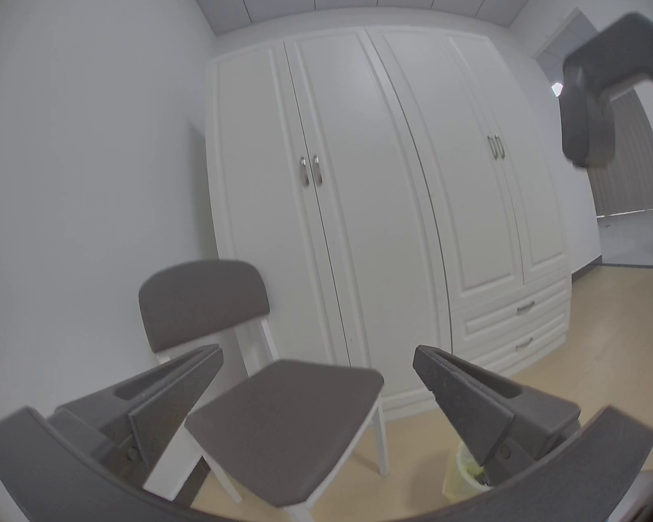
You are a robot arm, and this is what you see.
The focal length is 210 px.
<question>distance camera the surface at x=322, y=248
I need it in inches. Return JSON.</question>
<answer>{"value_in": 28.2}</answer>
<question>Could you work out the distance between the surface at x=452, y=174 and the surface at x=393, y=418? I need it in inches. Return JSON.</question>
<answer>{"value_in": 39.8}</answer>
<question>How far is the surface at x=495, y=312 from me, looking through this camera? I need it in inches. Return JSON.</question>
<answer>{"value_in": 28.4}</answer>
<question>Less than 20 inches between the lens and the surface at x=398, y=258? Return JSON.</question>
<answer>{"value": false}</answer>
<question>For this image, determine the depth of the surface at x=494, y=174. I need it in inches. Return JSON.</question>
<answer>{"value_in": 27.3}</answer>
